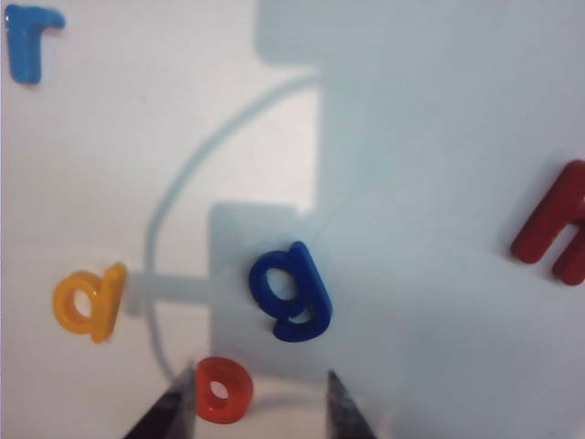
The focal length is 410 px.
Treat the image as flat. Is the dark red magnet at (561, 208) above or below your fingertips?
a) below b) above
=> b) above
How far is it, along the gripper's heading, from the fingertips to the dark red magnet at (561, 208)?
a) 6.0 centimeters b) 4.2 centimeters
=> b) 4.2 centimeters
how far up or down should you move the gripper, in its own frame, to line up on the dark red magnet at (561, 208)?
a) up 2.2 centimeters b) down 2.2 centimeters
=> a) up 2.2 centimeters
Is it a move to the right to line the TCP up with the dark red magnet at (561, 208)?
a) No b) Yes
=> b) Yes
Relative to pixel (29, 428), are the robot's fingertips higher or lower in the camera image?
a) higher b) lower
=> a) higher
